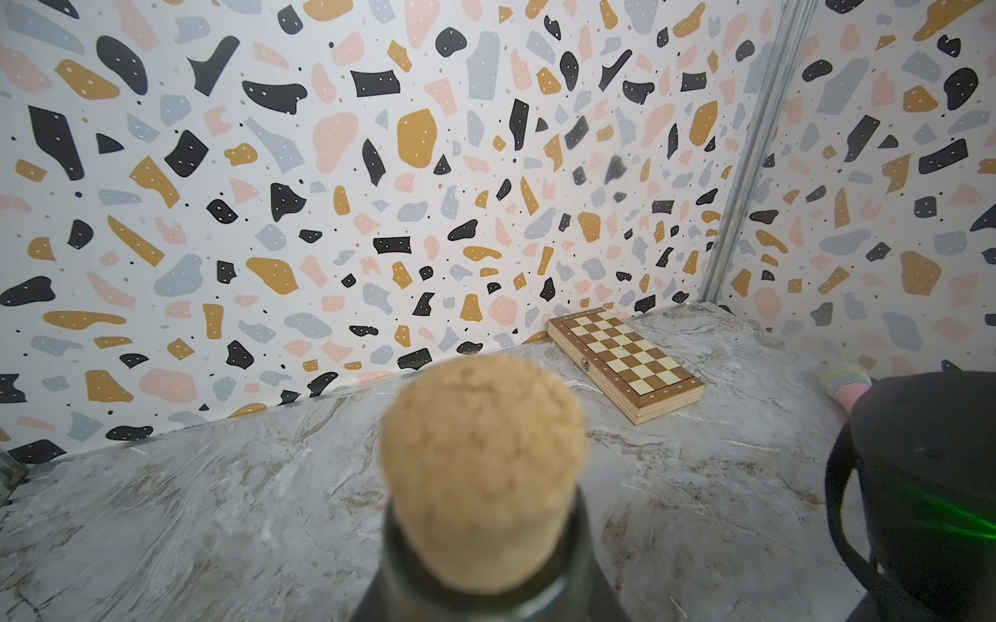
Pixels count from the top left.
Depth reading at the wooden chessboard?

512 mm

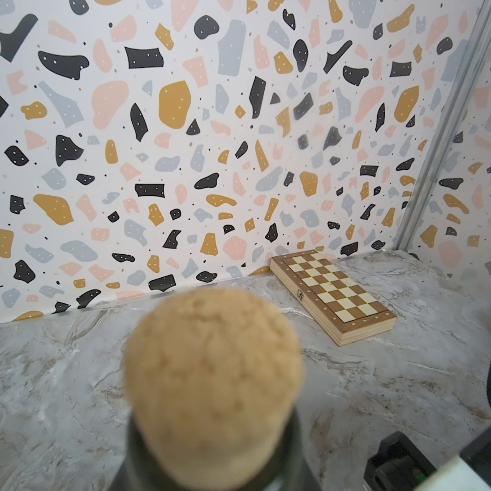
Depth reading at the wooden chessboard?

504 mm

